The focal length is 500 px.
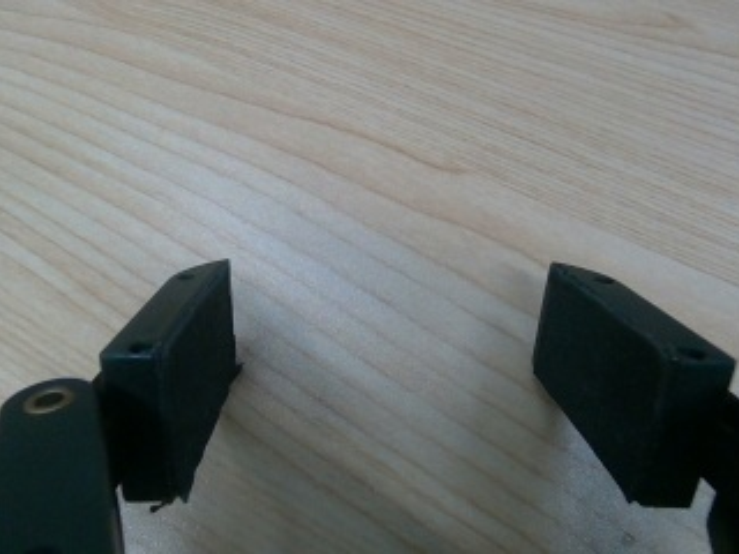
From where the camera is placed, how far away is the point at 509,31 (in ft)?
0.536

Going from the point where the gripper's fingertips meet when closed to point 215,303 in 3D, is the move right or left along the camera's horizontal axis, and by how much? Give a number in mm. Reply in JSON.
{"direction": "left", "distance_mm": 27}

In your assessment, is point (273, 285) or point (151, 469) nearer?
point (151, 469)

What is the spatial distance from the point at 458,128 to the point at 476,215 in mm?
30

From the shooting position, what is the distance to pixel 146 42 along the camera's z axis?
154 millimetres

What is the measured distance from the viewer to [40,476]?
49 millimetres

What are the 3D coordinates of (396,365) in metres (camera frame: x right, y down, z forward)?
(0.005, 0.019, 0.107)

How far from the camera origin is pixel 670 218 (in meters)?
0.130

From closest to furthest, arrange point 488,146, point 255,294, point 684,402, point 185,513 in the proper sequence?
point 684,402, point 185,513, point 255,294, point 488,146

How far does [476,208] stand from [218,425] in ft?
0.262

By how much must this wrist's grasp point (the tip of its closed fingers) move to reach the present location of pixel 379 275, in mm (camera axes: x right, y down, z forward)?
(1, -7, 5)

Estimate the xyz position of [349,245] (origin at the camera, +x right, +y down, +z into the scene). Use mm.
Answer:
(-5, -8, 121)

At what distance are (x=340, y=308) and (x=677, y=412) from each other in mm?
67

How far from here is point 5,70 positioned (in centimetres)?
14.6

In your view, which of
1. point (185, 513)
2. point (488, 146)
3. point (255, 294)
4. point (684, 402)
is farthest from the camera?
point (488, 146)

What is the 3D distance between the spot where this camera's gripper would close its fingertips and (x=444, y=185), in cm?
4.0

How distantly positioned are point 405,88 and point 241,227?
6.6cm

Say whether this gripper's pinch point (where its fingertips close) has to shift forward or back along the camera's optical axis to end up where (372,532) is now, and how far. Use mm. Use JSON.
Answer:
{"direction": "back", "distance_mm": 21}

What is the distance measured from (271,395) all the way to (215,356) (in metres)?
0.023

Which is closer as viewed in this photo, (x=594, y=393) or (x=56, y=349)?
(x=594, y=393)

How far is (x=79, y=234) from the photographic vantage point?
11.9 centimetres

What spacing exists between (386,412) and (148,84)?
0.385ft

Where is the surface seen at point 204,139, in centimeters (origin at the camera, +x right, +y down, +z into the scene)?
(-4.6, -3.8, 13.6)

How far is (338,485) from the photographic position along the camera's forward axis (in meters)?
0.095

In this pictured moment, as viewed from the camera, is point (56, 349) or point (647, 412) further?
point (56, 349)

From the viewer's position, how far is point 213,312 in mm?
83

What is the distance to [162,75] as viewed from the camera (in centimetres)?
14.7
